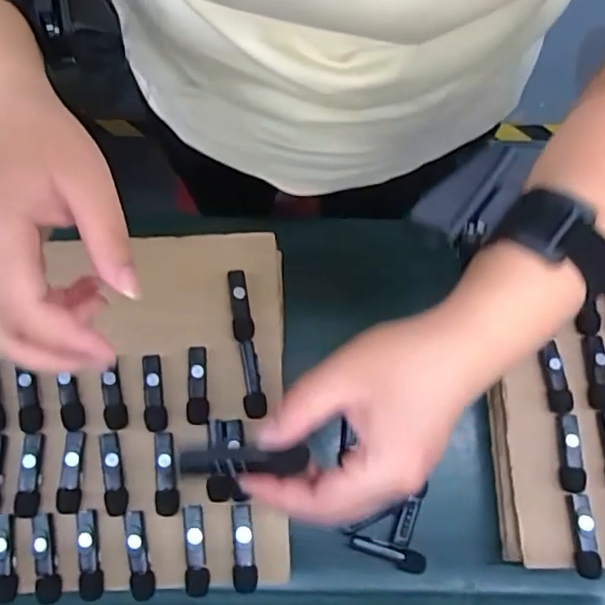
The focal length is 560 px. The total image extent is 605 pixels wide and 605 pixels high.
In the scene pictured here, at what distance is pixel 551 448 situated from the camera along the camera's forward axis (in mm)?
501

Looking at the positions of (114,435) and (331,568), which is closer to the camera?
(114,435)

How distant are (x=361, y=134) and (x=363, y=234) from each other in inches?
7.89

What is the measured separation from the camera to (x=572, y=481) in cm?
48.4

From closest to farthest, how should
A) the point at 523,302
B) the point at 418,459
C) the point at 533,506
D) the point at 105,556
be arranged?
the point at 418,459
the point at 523,302
the point at 105,556
the point at 533,506

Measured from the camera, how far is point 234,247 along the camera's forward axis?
502mm

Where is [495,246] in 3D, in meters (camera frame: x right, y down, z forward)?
(0.098, -0.028, 0.293)

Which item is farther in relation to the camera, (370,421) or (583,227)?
(583,227)

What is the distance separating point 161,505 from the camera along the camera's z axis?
1.440 feet

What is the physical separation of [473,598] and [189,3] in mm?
515

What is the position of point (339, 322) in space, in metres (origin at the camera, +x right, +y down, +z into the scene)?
(0.038, 0.022, 0.599)

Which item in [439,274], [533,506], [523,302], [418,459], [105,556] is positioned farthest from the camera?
[439,274]

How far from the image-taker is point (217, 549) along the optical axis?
43.1cm

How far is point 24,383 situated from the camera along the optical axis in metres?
0.452

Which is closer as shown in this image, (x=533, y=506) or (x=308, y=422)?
(x=308, y=422)

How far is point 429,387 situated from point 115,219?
0.163 m

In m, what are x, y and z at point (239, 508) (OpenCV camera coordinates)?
(-0.051, 0.166, 0.442)

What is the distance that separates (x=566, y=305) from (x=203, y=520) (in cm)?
31.1

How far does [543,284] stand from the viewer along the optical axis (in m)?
0.277

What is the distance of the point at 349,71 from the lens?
0.319 meters

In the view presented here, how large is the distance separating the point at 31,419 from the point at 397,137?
0.367 m

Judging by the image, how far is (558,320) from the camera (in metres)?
0.282

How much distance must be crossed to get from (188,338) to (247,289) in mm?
67
